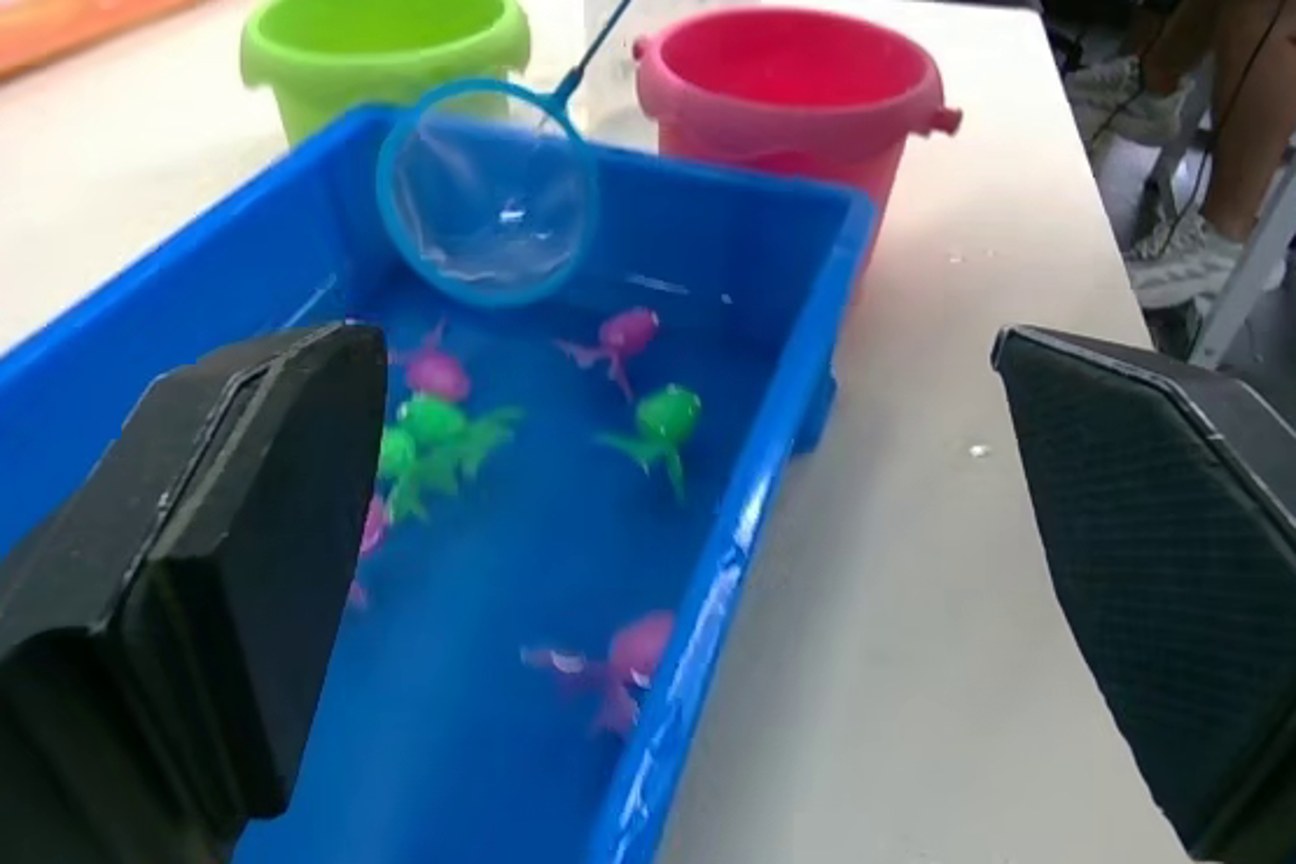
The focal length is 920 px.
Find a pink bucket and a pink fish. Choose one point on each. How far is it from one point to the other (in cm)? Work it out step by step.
Pink bucket: pixel (844, 73), depth ≈ 37.7 cm
Pink fish: pixel (626, 332), depth ≈ 31.7 cm
Difference in the image plane ≈ 14.3 cm
Depth difference = 37.7 − 31.7 = 6.0 cm
Total distance = √(difference in the image plane² + depth difference²) = √(14.3² + 6.0²) = 15.5 cm
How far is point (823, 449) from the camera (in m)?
0.302
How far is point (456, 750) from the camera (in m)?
0.215
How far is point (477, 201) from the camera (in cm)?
32.8
